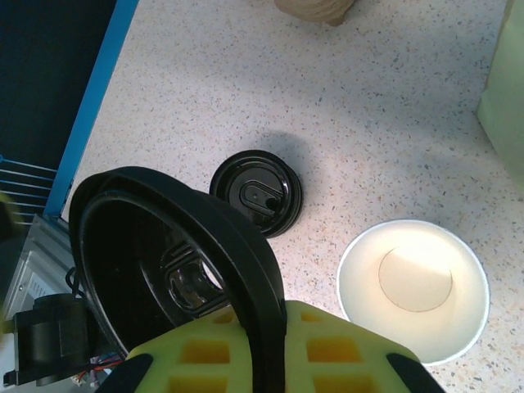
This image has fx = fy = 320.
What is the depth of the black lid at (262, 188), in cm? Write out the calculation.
Real size: about 9.3 cm
Opposite edges: (225, 160), (297, 216)
Size in the image = sqrt((297 - 225)^2 + (216 - 160)^2) = 91 px
Distance from the camera = focal length * real size / size in the image = 320 * 9.3 / 91 = 32.7 cm
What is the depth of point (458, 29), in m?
0.305
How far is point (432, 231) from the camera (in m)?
0.201
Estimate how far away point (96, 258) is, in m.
0.118
